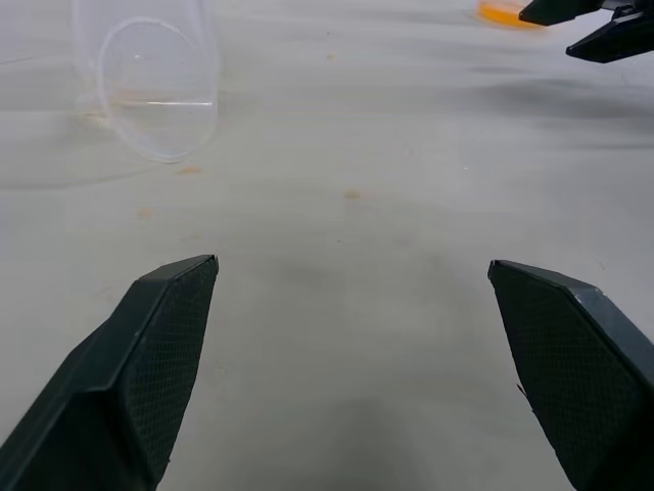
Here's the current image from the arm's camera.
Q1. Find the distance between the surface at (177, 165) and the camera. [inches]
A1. 7.9 in

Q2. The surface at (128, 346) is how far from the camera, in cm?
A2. 6.0 cm

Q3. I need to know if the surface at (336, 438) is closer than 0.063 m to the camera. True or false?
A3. false

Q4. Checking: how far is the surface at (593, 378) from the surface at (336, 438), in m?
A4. 0.057 m

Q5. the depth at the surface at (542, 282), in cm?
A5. 7.9 cm

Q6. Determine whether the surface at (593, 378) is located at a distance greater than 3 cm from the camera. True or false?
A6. true

